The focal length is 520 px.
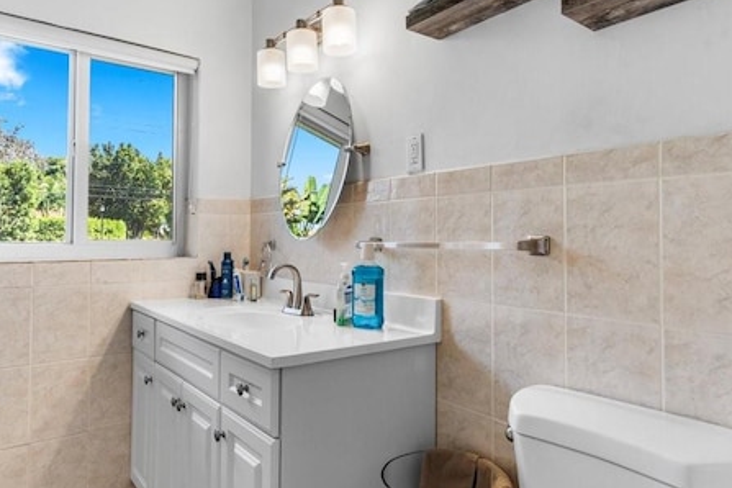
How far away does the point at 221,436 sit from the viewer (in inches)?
55.7

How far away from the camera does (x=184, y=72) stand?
2.32 metres

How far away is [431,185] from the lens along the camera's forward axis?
1549 millimetres

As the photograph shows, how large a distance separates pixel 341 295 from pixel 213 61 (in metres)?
1.36

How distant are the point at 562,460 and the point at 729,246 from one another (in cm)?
51

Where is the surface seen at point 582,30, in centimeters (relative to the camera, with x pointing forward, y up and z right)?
(122, 50, 50)

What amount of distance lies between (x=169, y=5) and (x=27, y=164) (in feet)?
2.95

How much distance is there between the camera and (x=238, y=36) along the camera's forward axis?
2.41m

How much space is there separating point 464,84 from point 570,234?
1.74ft

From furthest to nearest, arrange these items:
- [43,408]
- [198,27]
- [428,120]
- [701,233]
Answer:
[198,27]
[43,408]
[428,120]
[701,233]

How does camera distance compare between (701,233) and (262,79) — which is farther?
(262,79)

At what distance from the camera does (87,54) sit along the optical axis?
2057 mm

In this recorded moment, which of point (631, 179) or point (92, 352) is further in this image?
point (92, 352)

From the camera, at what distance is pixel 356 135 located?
1.82m

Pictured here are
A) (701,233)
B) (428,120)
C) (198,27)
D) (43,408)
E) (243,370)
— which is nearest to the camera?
(701,233)

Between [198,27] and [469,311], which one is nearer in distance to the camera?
[469,311]

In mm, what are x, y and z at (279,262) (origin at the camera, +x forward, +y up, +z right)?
(2214, -78, -371)

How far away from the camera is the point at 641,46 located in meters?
1.12

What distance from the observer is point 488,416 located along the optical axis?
4.58 feet

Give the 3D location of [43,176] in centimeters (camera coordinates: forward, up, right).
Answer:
(201, 27, -128)

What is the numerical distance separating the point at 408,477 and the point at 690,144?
1060mm

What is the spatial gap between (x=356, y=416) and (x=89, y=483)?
4.47ft

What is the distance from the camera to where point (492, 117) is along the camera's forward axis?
1406 millimetres
